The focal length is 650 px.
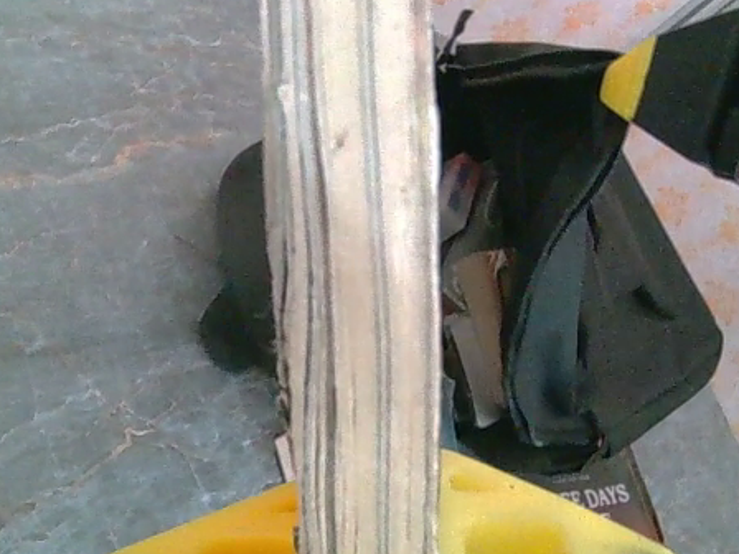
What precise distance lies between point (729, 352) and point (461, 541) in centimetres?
81.6

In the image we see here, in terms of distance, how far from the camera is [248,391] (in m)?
0.40

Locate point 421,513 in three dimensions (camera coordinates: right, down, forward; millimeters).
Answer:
(4, 18, 50)

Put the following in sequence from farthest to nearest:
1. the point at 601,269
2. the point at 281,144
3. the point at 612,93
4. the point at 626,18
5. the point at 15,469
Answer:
1. the point at 626,18
2. the point at 601,269
3. the point at 15,469
4. the point at 612,93
5. the point at 281,144

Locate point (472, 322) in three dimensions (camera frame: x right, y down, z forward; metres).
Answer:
(0.064, 0.028, 0.401)

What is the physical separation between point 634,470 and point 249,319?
35.3 cm

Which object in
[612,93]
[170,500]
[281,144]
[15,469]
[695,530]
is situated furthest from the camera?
[695,530]

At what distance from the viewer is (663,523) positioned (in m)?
0.57

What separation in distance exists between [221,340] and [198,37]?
0.27 m

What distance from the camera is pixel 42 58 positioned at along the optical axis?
0.42 m

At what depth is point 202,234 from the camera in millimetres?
431

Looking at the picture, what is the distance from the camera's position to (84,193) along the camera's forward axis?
1.295ft

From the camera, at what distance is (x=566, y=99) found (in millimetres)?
311

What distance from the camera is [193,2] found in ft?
1.76

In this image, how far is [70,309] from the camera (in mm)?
357

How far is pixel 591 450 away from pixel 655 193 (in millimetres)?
529

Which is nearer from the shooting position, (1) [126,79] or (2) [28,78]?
(2) [28,78]

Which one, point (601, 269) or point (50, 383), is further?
point (601, 269)

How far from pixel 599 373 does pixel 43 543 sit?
1.178 ft

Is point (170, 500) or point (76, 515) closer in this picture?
point (76, 515)

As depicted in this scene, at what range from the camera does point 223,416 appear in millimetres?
381

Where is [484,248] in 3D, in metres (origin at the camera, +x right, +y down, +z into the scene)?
(0.071, -0.018, 0.401)

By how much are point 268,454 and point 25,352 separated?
144mm
